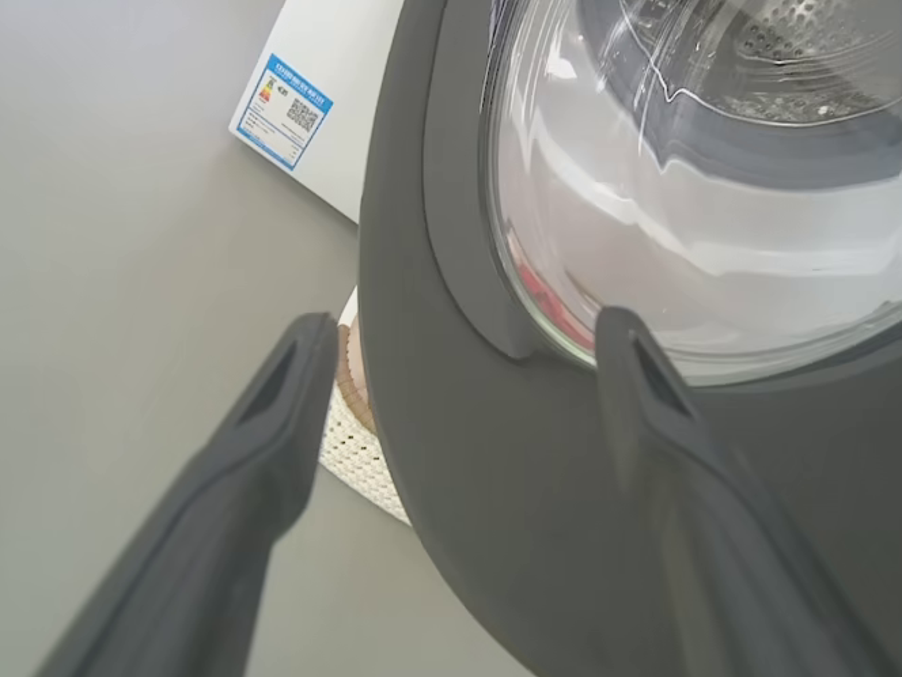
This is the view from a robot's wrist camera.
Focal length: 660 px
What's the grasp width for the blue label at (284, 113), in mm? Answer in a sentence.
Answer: A gripper closing on the blue label at (284, 113) needs an opening of about 74 mm.
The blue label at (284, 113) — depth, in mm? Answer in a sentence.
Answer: Along the camera's viewing axis, the blue label at (284, 113) is 658 mm out.
